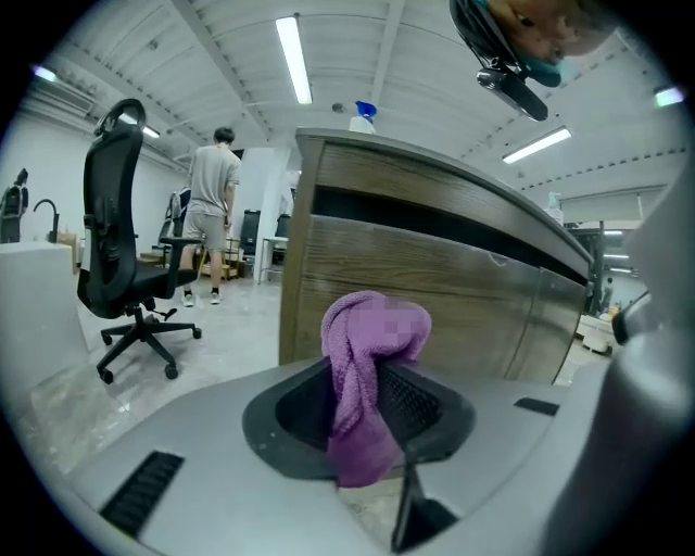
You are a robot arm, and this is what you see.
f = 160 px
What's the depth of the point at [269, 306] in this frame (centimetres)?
Around 163.6 cm
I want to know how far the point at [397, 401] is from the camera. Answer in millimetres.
Around 71 mm
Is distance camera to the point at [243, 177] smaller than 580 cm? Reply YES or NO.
YES
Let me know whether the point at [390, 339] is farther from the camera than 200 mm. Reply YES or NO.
NO
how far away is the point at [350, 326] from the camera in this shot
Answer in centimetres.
Around 9.7 cm
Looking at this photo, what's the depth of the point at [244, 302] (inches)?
Around 63.1 in
